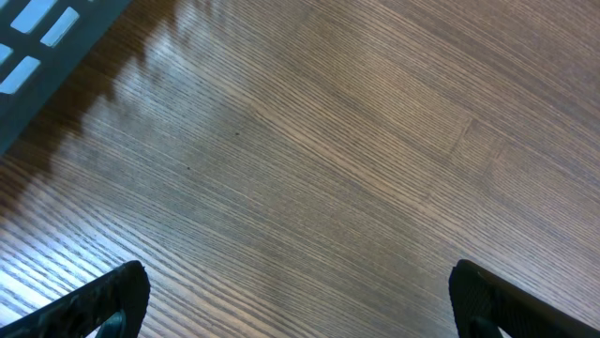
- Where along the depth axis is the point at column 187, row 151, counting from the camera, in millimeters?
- roughly 238 mm
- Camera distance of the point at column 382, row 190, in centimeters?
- roughly 25.3 cm
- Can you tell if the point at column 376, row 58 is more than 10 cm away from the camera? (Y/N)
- Y
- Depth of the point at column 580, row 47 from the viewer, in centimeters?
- roughly 27.2 cm
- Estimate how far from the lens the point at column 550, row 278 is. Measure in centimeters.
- roughly 26.7 cm
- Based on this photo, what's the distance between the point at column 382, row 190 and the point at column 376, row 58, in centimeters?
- roughly 11.0 cm
